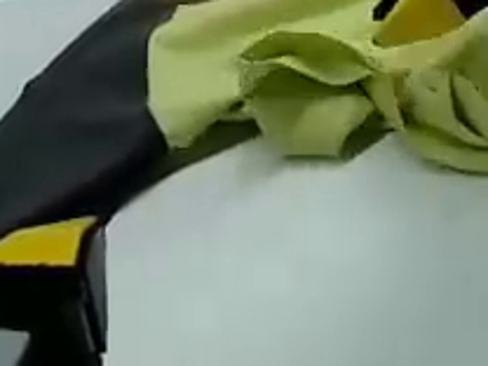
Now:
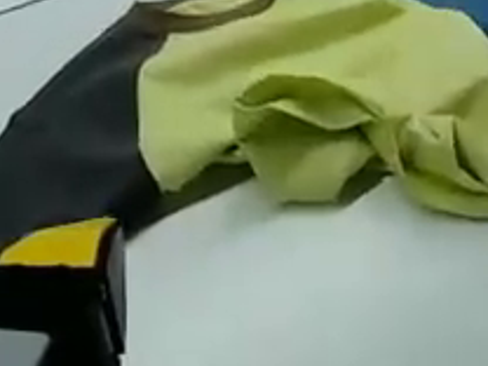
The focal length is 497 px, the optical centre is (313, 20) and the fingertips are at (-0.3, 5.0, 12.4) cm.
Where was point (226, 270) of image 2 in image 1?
[235, 227]
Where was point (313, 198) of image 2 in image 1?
[316, 152]
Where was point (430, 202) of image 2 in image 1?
[430, 156]
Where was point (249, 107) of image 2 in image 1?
[254, 62]
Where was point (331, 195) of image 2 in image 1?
[334, 150]
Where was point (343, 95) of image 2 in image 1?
[344, 50]
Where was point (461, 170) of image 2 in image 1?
[459, 123]
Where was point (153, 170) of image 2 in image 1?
[163, 128]
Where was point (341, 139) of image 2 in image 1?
[342, 94]
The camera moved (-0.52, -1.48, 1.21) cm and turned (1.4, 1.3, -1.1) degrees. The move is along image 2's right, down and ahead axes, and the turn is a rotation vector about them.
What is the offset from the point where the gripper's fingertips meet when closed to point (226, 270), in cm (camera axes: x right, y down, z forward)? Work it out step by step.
Match in image 1: (235, 227)
Lens distortion: too large to triangulate
Depth by eye: about 21.4 cm
Right of the camera: about -4.2 cm
Down from the camera: about 12.0 cm
From the fingertips = (right, down, depth) - fingertips = (-4.2, 12.0, 21.4) - (-0.3, 5.0, 12.4) = (-3.9, 7.0, 9.0) cm
Would the fingertips close on that exact spot? no
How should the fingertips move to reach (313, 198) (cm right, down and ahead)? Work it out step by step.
Match in image 1: (316, 152)
Lens distortion: too large to triangulate
Depth by eye: about 24.6 cm
Right of the camera: about 0.0 cm
Down from the camera: about 9.2 cm
From the fingertips = (right, down, depth) - fingertips = (0.0, 9.2, 24.6) - (-0.3, 5.0, 12.4) = (0.3, 4.2, 12.2) cm
Would the fingertips close on that exact spot? no
